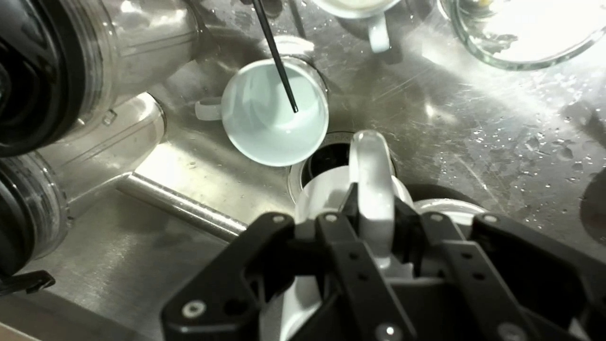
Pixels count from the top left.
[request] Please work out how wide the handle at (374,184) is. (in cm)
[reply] 1.7 centimeters
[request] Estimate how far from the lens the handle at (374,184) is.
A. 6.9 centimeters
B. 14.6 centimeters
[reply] B.
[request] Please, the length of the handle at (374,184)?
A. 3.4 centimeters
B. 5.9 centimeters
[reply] B.
